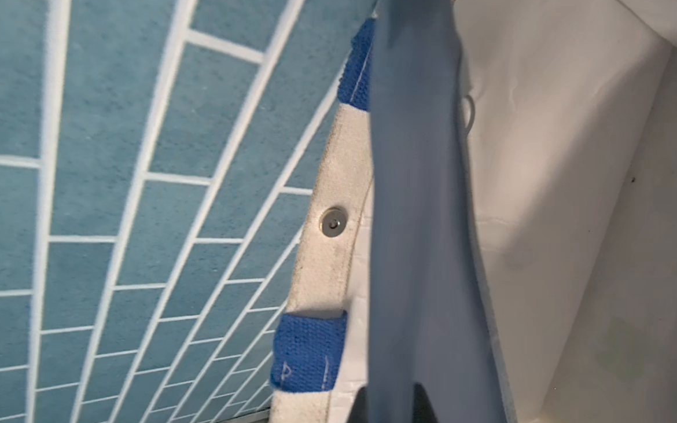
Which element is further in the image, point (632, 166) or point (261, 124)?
point (632, 166)

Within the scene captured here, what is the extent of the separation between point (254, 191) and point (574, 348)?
0.862 feet

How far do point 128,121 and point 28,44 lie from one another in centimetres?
4.7

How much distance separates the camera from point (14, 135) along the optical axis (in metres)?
0.19

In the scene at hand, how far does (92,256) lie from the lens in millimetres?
273

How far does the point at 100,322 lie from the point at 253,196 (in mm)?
176

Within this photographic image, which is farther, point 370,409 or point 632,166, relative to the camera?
point 632,166

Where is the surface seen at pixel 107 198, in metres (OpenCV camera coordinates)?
(-0.128, -0.008, 0.235)

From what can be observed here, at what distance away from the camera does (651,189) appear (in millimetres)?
248

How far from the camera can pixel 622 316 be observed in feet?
0.86

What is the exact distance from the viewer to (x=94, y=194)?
230mm

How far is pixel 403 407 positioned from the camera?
8.2 cm

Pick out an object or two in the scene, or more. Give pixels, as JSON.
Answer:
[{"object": "pencil pouch", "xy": [422, 208]}]

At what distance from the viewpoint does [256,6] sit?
0.549 feet

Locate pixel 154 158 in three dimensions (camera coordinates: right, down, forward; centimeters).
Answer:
(-9.8, -2.8, 22.1)

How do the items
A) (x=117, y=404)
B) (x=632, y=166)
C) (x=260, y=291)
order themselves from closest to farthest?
1. (x=632, y=166)
2. (x=260, y=291)
3. (x=117, y=404)

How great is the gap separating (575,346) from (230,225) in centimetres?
27.3

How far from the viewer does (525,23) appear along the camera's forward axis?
0.544ft
